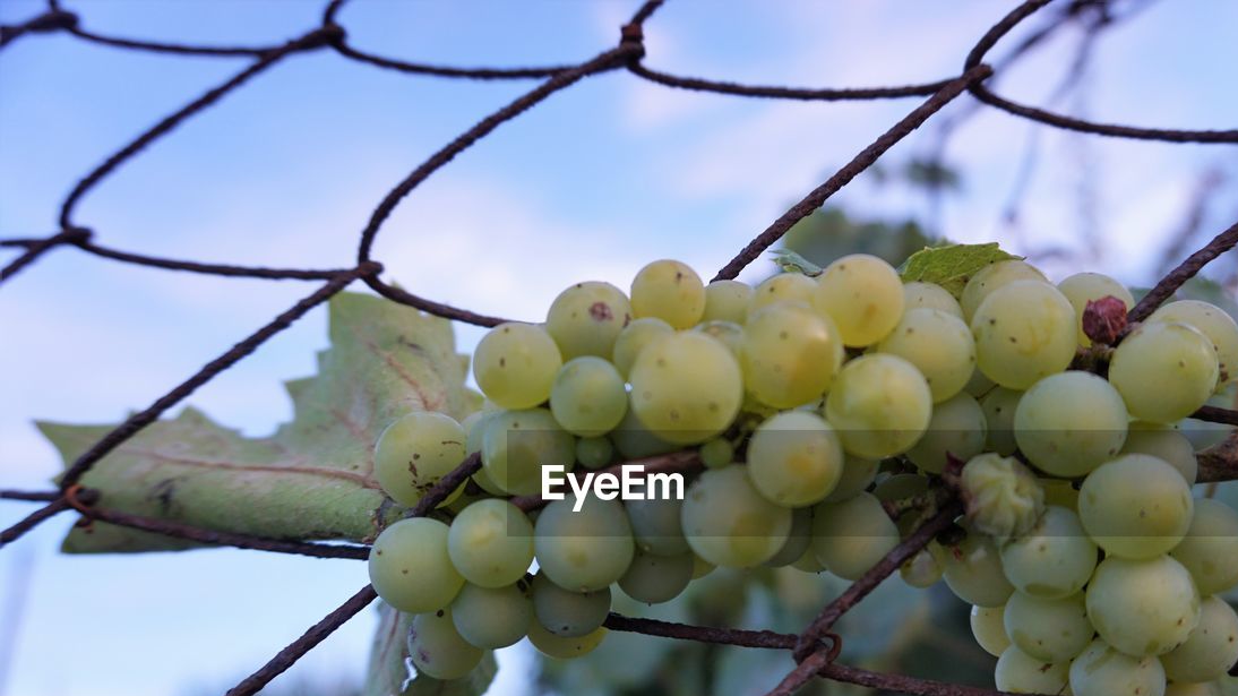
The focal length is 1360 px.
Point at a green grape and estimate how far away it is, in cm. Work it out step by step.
Location: (1071, 423)
Opposite edges: (1015, 437), (1126, 411)
Size in the image = sqrt((1126 - 1015)**2 + (437 - 411)**2) = 114 px
True size ~ 1.2 cm
Distance = focal length * true size / size in the image = 1360 * 1.2 / 114 = 14.3 cm
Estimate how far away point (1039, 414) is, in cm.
15.0
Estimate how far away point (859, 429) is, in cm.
14.6
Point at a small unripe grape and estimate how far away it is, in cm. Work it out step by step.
Location: (1163, 371)
Opposite edges: (1110, 380), (1217, 361)
Size in the image = sqrt((1217 - 1110)**2 + (380 - 361)**2) = 109 px
True size ~ 1.2 cm
Distance = focal length * true size / size in the image = 1360 * 1.2 / 109 = 15.0 cm
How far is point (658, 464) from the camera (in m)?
0.15
